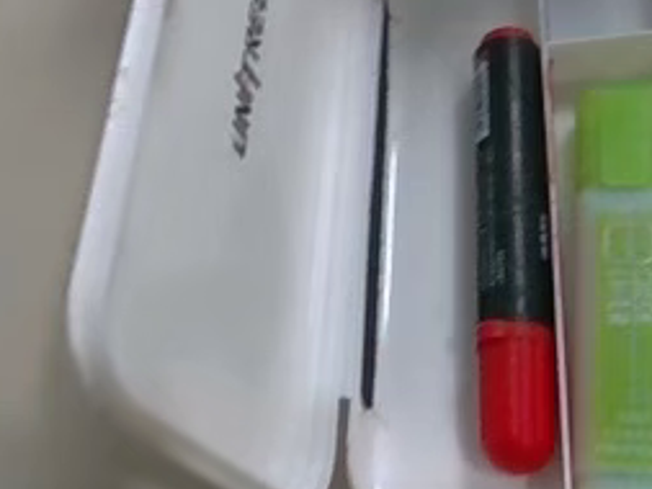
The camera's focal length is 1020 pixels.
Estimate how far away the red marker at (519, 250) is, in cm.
23.8
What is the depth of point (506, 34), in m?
0.280
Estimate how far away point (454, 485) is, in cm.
23.7
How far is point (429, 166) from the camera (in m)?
0.283
